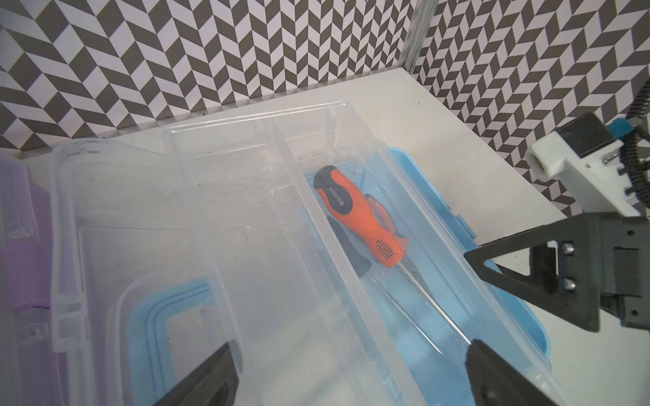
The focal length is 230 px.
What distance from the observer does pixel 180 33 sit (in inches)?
12.79

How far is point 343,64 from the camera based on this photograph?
0.516m

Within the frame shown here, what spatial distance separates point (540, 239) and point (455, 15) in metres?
0.580

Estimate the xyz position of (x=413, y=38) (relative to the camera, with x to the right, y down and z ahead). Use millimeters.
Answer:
(196, -411, 578)

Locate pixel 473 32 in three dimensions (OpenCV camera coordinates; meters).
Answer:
(0.300, -0.367, 0.498)

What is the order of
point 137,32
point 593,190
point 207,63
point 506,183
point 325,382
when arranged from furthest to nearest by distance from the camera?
point 506,183
point 207,63
point 137,32
point 325,382
point 593,190

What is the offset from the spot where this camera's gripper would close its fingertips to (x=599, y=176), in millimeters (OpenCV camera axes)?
(174, -72, 55)

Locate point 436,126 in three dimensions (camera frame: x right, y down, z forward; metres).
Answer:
(0.217, -0.171, 0.493)

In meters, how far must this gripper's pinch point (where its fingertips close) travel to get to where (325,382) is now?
0.161

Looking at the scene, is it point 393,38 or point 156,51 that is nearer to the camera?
point 156,51

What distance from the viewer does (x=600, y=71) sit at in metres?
0.377

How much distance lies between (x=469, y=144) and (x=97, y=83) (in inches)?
24.80

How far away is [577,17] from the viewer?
374mm

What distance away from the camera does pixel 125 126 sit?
0.358m

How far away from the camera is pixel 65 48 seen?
0.275 m

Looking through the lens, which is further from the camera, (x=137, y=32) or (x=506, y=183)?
(x=506, y=183)

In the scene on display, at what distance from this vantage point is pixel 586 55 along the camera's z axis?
0.381 metres

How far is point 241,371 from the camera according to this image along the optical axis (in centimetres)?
20.5

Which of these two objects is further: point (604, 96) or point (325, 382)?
point (604, 96)

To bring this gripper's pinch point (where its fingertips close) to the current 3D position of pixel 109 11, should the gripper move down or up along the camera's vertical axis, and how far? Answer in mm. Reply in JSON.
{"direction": "up", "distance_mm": 275}

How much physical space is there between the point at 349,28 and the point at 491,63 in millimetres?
314

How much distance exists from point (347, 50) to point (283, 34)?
155mm

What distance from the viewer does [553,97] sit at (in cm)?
43.2

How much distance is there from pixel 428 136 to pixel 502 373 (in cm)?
46.6

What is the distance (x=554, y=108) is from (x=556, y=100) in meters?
0.014

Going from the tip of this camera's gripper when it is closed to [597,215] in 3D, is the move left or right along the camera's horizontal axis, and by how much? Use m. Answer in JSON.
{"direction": "right", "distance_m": 0.156}

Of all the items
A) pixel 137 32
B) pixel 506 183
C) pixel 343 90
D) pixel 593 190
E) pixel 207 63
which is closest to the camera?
pixel 593 190
